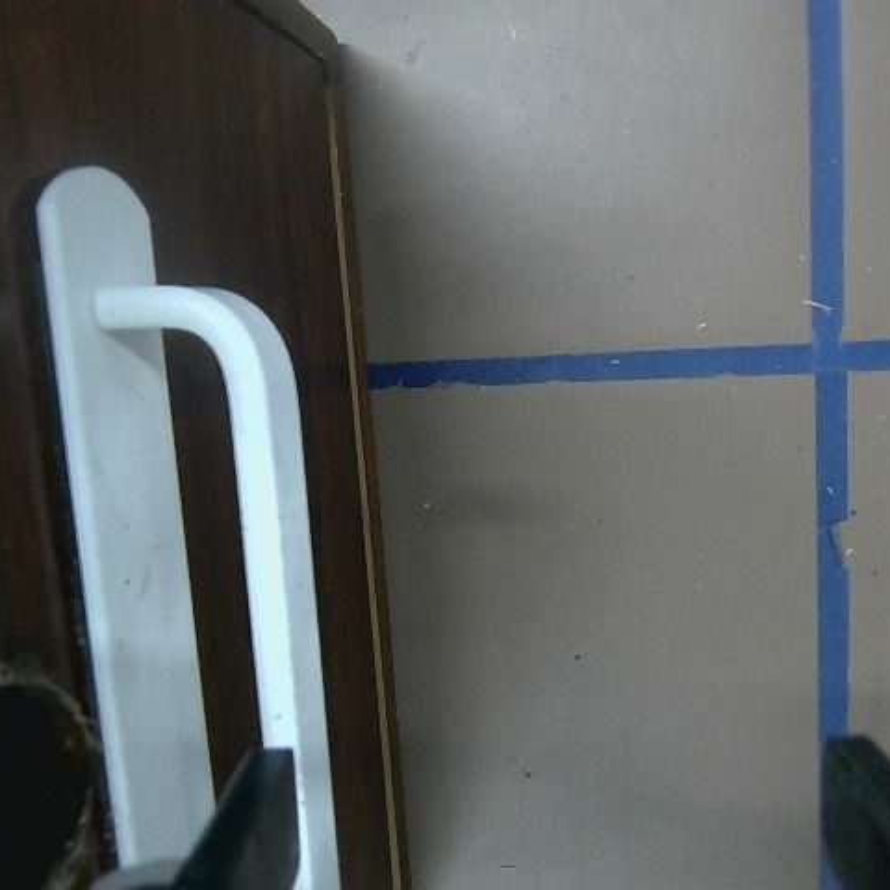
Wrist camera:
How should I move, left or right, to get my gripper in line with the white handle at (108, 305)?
left

